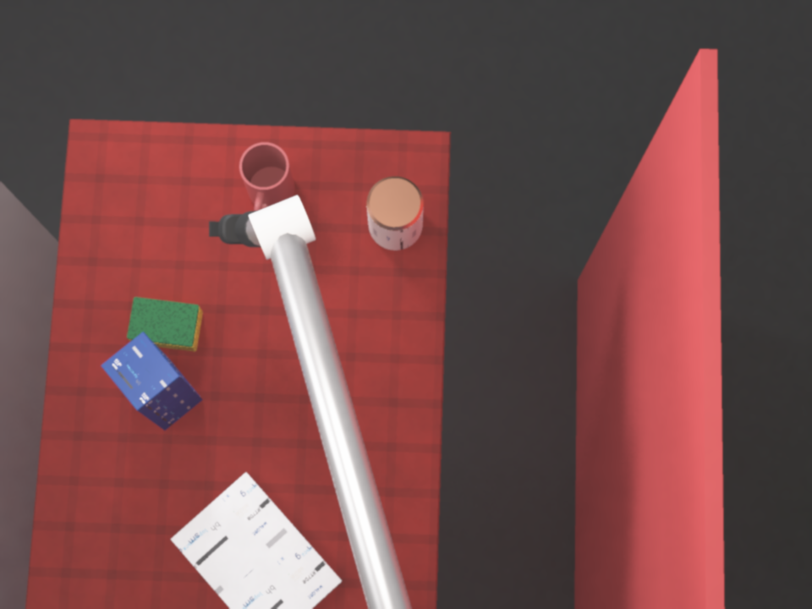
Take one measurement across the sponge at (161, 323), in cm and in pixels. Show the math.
True span ≈ 9.4 cm
Opposite edges: (129, 319), (199, 328)
Span in the image = √((199 - 129)² + (328 - 319)²) = 71 px
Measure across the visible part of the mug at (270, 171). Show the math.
True span ≈ 6.7 cm
Opposite edges: (243, 182), (289, 165)
Span in the image = √((289 - 243)² + (182 - 165)²) = 49 px
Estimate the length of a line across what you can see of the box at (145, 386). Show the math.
True span ≈ 6.8 cm
Opposite edges: (129, 401), (173, 364)
Span in the image = √((173 - 129)² + (401 - 364)²) = 57 px
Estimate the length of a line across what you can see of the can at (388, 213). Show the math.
True span ≈ 7.1 cm
Opposite edges: (367, 213), (422, 213)
Span in the image = 422 - 367 = 55 px
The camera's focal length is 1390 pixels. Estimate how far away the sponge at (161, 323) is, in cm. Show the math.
Distance = focal length · true span / span in the image = 1390 · 9.4 / 71 = 184.0 cm
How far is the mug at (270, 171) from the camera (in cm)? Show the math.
Distance = focal length · true span / span in the image = 1390 · 6.7 / 49 = 190.1 cm
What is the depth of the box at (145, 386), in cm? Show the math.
Distance = focal length · true span / span in the image = 1390 · 6.8 / 57 = 165.8 cm
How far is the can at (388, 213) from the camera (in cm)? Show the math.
Distance = focal length · true span / span in the image = 1390 · 7.1 / 55 = 179.4 cm
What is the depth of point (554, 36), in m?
2.950
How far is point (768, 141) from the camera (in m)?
2.901
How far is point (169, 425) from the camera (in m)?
1.849
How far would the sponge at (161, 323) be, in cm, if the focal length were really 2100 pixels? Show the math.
Distance = focal length · true span / span in the image = 2100 · 9.4 / 71 = 278.0 cm
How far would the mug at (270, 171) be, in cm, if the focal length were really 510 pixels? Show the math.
Distance = focal length · true span / span in the image = 510 · 6.7 / 49 = 69.7 cm
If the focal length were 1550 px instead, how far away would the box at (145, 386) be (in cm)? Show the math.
Distance = focal length · true span / span in the image = 1550 · 6.8 / 57 = 184.9 cm
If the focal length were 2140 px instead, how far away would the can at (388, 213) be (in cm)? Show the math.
Distance = focal length · true span / span in the image = 2140 · 7.1 / 55 = 276.3 cm
